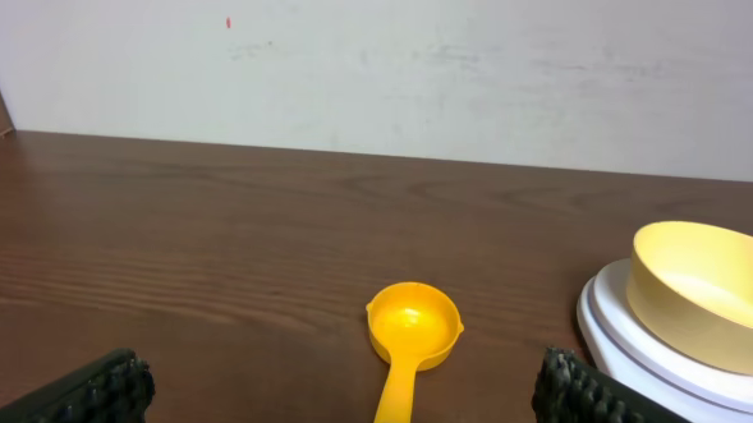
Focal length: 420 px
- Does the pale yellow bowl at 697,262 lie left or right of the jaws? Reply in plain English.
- right
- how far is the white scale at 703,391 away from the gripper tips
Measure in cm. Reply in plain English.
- Around 27.5 centimetres, I'd say.
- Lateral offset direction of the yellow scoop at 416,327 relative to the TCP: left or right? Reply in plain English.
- Pretty sure it's right.
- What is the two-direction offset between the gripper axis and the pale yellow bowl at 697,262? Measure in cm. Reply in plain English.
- It's 26.6 centimetres right and 8.7 centimetres down.
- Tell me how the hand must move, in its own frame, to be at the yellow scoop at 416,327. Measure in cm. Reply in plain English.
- Move 5.2 centimetres right, 13.0 centimetres down and 17.7 centimetres forward.
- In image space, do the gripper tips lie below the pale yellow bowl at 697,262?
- Yes.
